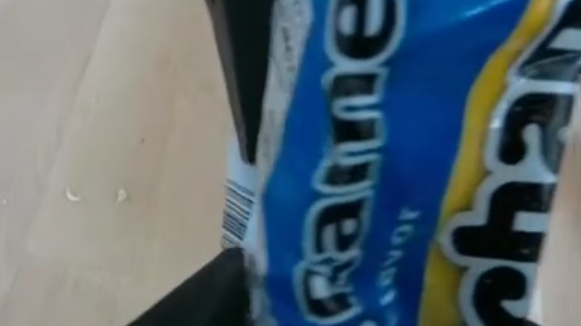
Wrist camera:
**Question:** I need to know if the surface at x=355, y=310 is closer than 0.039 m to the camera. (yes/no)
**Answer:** no

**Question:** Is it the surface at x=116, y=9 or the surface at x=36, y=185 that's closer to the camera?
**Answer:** the surface at x=36, y=185

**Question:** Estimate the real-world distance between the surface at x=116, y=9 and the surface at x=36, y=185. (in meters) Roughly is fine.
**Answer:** 0.10 m

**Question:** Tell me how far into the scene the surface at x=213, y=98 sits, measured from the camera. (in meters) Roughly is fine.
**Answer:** 0.26 m

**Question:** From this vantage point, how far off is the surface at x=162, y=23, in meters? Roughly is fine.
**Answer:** 0.27 m

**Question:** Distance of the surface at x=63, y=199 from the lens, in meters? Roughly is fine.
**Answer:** 0.22 m

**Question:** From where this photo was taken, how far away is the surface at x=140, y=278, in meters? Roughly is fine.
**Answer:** 0.22 m

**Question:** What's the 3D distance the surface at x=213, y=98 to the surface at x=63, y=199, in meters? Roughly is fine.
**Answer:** 0.09 m

